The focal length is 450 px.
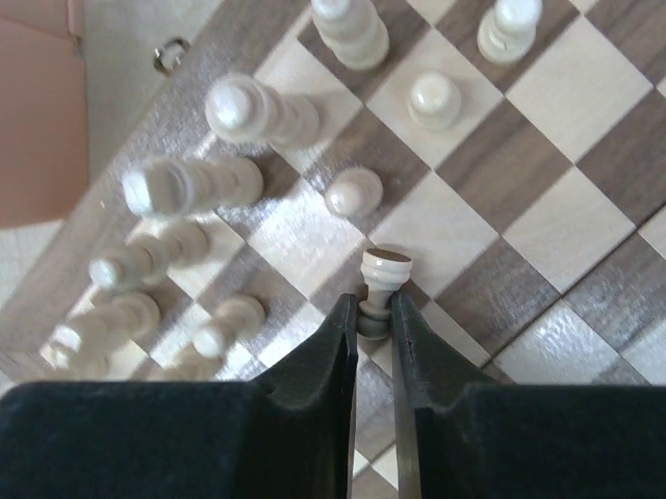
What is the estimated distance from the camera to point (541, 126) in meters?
0.13

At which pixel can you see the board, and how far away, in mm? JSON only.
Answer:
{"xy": [596, 208], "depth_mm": 131}

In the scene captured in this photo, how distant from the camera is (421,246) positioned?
0.15m

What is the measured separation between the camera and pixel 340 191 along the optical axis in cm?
12.5

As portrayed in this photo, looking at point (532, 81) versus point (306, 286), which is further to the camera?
point (306, 286)

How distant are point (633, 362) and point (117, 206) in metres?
0.18

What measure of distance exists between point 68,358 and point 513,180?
0.14m

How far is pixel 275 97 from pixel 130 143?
7.4 cm

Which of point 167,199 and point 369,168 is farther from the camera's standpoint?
point 369,168

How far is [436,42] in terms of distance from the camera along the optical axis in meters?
0.13

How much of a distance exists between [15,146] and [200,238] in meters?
0.07

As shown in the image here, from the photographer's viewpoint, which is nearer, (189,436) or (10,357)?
(189,436)

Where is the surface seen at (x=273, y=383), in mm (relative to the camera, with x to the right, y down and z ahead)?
(-10, 23, 78)

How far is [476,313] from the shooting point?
0.478ft

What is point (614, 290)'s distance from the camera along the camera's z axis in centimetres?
13.4

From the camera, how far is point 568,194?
0.435 feet

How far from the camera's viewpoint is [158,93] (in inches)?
6.20

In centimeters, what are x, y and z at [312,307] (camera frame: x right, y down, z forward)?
(-0.7, 2.0, 15.9)
